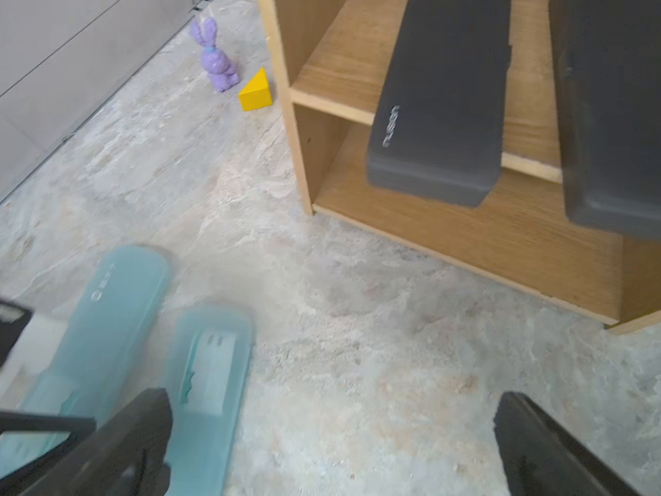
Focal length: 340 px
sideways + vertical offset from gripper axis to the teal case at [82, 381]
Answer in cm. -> Left: 23.6 cm and down: 19.2 cm
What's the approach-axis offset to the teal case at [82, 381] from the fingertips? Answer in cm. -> 15.3 cm
